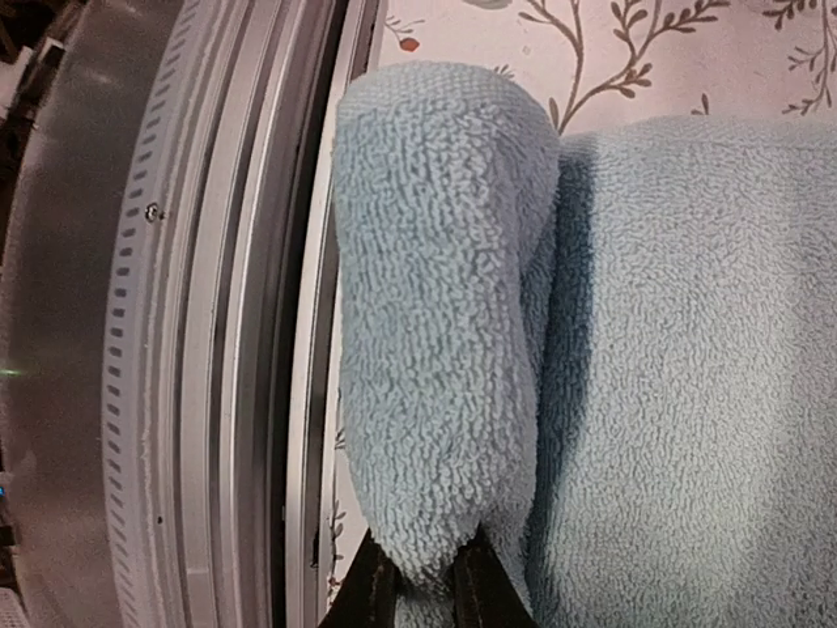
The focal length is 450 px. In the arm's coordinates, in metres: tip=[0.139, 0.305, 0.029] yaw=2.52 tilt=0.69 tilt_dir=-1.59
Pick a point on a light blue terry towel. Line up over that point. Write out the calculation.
Light blue terry towel: at (589, 372)
Where the gripper would land: (426, 539)
Offset right in the image ≈ 0.036 m
Offset up in the image ≈ 0.038 m
Image right, in the arm's axes = (cos(yaw), sin(yaw)) = (cos(2.52), sin(2.52)) = (-0.813, 0.582)
Image up, in the arm's axes = (-sin(yaw), cos(yaw)) = (-0.582, -0.813)
Move = offset right × image right + offset up × image up = 0.036 × (-0.813, 0.582) + 0.038 × (-0.582, -0.813) = (-0.051, -0.010) m
New position = tip + move = (0.139, 0.305) + (-0.051, -0.010) = (0.088, 0.295) m
Length of the move = √((-0.051)² + (-0.010)²) = 0.052 m
Lined up already (within 0.02 m)? 0.052 ≥ 0.02, so no
